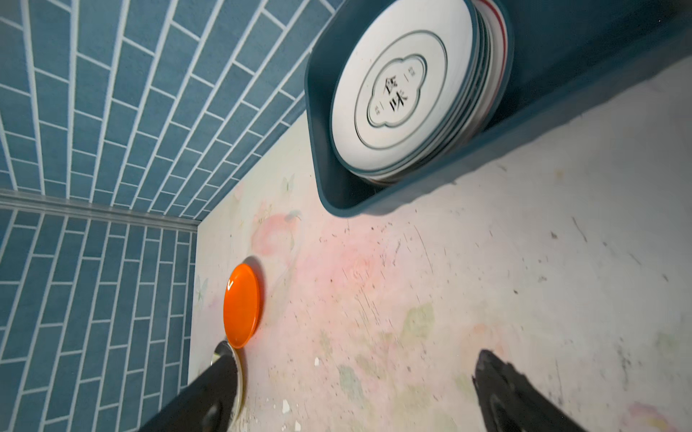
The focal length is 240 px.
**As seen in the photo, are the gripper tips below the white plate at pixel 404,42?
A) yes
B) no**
A

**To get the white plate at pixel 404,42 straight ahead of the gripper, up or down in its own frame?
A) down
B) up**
B

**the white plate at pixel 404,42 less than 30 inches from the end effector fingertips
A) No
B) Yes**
B

